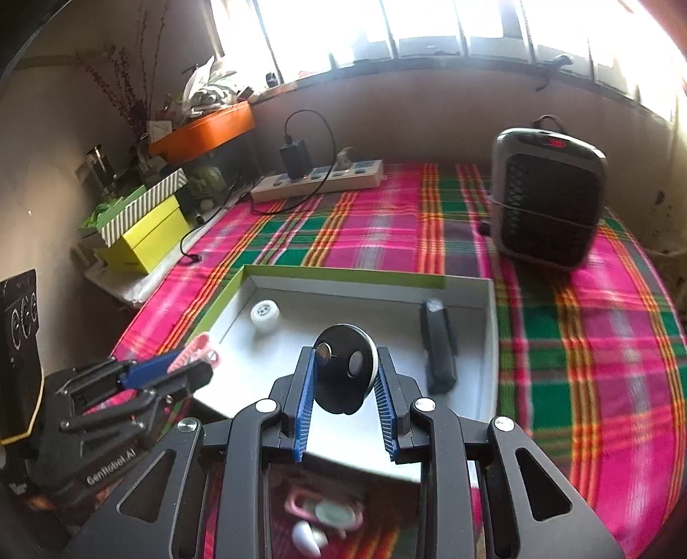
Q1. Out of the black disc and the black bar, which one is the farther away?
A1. The black bar

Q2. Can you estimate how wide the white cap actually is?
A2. Approximately 3 centimetres

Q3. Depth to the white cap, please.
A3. Approximately 23 centimetres

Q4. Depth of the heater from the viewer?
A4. Approximately 17 centimetres

